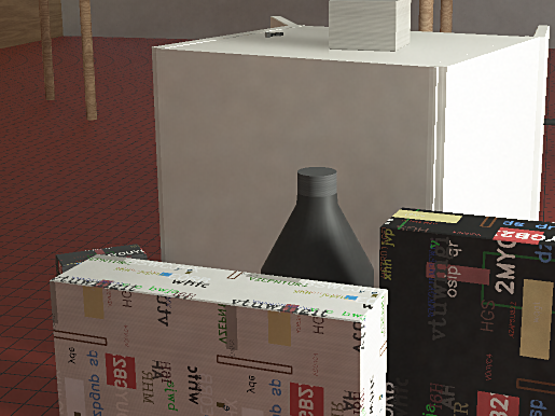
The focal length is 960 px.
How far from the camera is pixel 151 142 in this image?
7.661ft

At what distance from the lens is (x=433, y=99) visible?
2.671ft

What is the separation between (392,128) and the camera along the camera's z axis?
0.84m

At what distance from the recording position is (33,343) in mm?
1203

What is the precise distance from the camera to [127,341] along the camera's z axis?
23.10 inches

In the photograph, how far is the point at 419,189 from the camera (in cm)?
84.2

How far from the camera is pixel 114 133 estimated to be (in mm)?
2454

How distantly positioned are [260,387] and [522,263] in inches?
7.34

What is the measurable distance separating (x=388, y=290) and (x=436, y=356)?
2.18 inches

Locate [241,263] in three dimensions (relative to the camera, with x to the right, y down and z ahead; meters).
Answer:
(-0.035, 0.055, 0.962)

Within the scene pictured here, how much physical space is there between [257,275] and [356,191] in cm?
29.6

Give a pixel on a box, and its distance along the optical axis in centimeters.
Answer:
(369, 23), 91.5 centimeters

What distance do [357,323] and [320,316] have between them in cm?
2.1

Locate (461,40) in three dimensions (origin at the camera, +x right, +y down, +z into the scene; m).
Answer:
(0.196, -0.178, 1.010)

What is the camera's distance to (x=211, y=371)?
22.42 inches
